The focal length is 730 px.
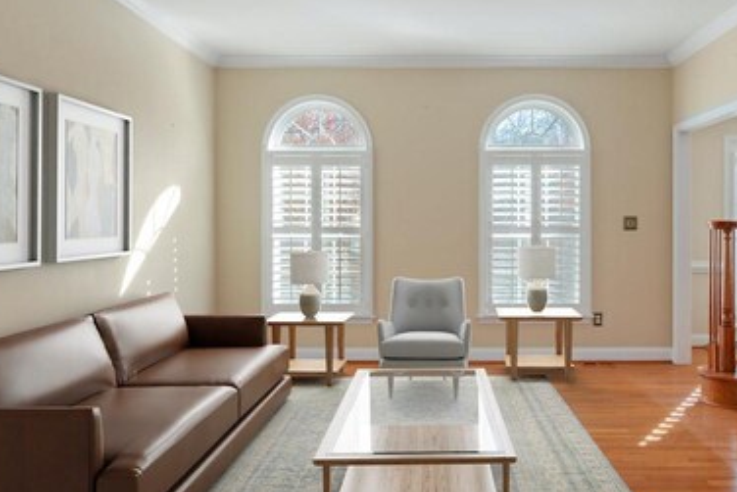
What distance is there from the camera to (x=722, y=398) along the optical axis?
531 centimetres

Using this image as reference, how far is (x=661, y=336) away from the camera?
23.0ft

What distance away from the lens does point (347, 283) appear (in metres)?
7.28

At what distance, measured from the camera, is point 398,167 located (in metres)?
7.17

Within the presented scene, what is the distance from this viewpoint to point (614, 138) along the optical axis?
6959mm

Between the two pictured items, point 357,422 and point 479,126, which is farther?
point 479,126

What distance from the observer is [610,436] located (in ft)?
15.2

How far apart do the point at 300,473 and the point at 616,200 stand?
172 inches

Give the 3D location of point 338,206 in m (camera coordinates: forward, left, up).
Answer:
(7.27, 0.29, 0.39)

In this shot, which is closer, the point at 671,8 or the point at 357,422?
the point at 357,422

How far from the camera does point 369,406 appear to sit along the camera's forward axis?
13.2 feet

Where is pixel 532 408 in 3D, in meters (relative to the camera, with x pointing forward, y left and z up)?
(5.31, -1.20, -1.19)

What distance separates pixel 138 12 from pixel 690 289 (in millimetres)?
5649

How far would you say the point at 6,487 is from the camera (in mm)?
2981

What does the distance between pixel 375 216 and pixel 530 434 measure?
3.09 meters

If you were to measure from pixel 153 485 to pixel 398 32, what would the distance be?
4.29m

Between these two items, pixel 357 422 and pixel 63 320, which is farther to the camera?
pixel 63 320

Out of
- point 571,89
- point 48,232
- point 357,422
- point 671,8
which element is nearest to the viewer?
point 357,422

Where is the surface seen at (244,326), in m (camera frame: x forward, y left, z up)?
(5.53, 0.90, -0.58)

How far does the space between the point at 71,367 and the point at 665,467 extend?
3.23 m

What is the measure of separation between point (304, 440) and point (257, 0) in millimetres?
3120

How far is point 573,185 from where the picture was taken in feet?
23.2

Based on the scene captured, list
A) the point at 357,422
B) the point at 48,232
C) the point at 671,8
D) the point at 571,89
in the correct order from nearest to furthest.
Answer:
the point at 357,422 → the point at 48,232 → the point at 671,8 → the point at 571,89
